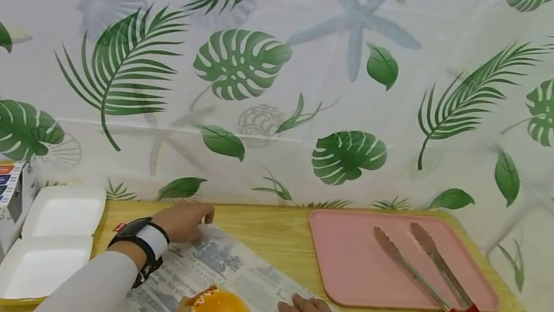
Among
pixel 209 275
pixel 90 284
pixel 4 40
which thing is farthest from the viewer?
pixel 209 275

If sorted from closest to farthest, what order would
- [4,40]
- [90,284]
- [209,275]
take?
[90,284], [4,40], [209,275]

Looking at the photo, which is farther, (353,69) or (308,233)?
(308,233)

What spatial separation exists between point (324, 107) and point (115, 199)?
455 mm

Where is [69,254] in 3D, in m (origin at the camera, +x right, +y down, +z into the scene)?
(-0.338, 0.178, 0.582)

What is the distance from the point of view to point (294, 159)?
68.8 cm

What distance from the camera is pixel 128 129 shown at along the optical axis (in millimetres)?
609

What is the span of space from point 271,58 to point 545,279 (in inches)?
23.33

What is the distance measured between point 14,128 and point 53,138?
0.064 metres

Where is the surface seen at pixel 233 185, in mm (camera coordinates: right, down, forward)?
(-86, 63, 718)

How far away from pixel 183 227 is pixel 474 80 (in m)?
0.550

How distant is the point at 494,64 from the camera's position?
0.620 m

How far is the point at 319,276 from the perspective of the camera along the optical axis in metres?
0.659

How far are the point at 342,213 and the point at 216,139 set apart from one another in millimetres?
328

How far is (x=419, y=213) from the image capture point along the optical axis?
0.860m

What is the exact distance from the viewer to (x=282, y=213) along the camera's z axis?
2.521 feet

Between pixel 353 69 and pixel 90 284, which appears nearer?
pixel 90 284

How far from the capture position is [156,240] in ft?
1.604

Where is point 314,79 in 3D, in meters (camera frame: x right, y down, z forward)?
(0.060, -0.137, 0.576)

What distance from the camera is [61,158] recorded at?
2.105ft

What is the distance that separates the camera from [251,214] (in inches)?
29.72

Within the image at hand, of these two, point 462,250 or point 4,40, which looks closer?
point 4,40

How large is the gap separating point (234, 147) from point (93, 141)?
0.830 ft
